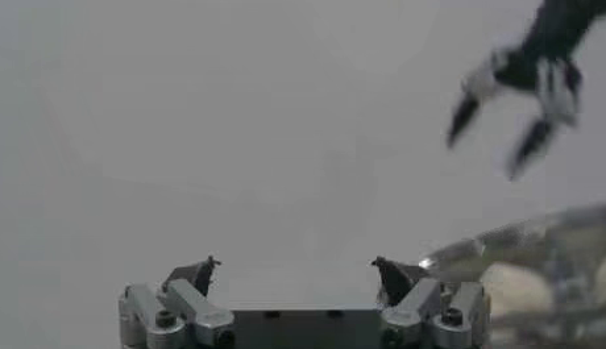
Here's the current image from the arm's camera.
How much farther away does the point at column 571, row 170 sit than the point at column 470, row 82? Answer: 29.0 centimeters
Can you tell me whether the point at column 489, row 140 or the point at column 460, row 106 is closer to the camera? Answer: the point at column 460, row 106
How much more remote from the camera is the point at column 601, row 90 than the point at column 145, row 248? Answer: 12.2 centimeters
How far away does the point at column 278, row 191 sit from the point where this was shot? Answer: 69.4 centimeters
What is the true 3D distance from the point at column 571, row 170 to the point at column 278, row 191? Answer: 49.8 centimeters
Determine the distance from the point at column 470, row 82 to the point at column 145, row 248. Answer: 50.9 centimeters
